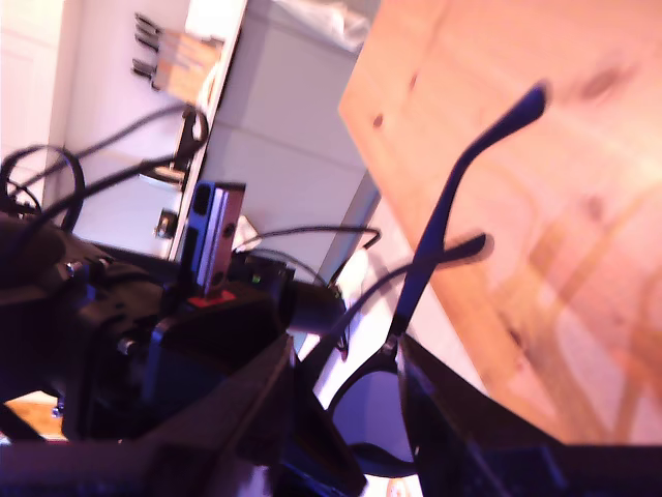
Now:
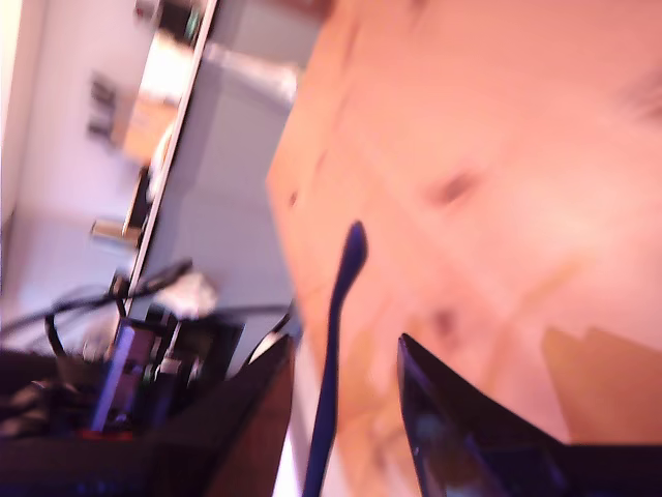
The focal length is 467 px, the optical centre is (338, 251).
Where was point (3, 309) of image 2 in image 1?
hidden
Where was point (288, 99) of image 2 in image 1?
[337, 36]
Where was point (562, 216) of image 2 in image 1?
out of view
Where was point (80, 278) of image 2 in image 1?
[128, 216]
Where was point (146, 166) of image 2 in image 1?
[191, 105]
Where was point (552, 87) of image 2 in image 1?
out of view
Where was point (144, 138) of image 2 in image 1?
[189, 76]
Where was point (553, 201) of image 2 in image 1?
out of view
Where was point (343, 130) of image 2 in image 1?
[443, 46]
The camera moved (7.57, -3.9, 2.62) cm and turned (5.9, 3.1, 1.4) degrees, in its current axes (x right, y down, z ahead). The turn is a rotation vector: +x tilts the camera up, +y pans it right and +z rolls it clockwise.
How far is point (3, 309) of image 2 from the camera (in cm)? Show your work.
Same point in image 1: hidden, so can't triangulate
Depth by eye ≈ 239.0 cm
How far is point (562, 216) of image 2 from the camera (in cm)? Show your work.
Same point in image 1: out of view, so can't triangulate
Depth by eye ≈ 21.0 cm
